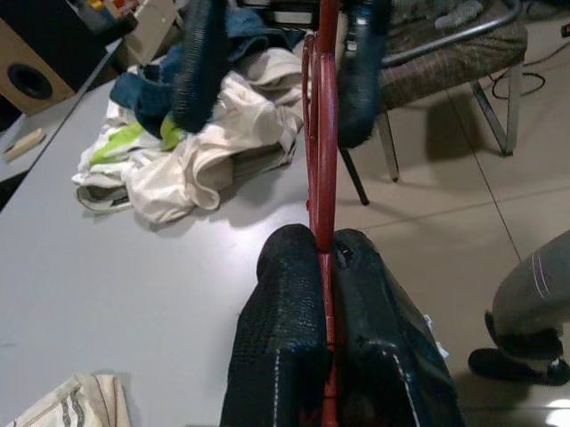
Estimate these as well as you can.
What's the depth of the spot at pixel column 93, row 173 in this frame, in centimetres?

54.9 centimetres.

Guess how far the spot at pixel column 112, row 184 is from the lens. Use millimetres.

531 millimetres, roughly.

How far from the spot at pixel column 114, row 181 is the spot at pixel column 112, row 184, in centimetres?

0.5 centimetres

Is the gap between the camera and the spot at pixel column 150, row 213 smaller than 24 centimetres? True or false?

False

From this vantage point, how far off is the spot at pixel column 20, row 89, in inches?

Roughly 39.4 inches from the viewpoint.

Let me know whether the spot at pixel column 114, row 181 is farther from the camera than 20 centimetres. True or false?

True

